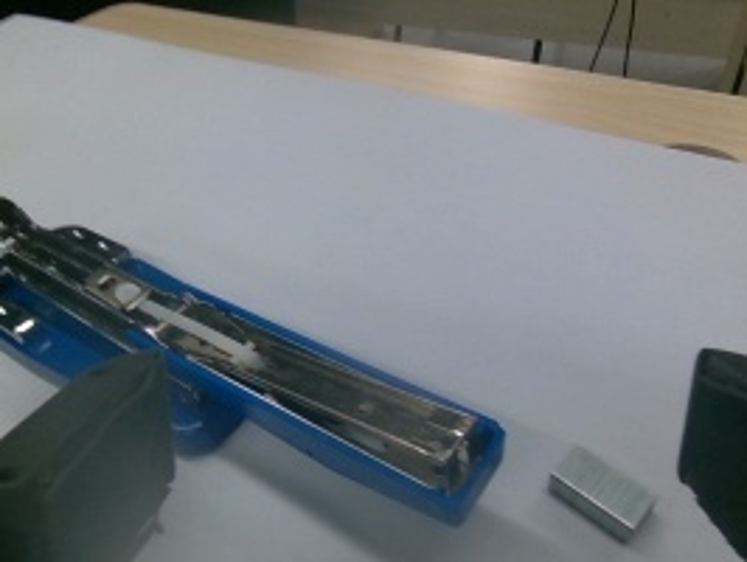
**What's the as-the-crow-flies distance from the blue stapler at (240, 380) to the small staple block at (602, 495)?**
The Euclidean distance from the blue stapler at (240, 380) to the small staple block at (602, 495) measures 9.9 cm.

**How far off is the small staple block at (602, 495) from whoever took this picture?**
The small staple block at (602, 495) sits 15.6 cm from the camera.

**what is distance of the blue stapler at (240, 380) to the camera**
The estimated depth of the blue stapler at (240, 380) from the camera is 16.4 cm.

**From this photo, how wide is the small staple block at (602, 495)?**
The small staple block at (602, 495) has a width of 1.4 cm.

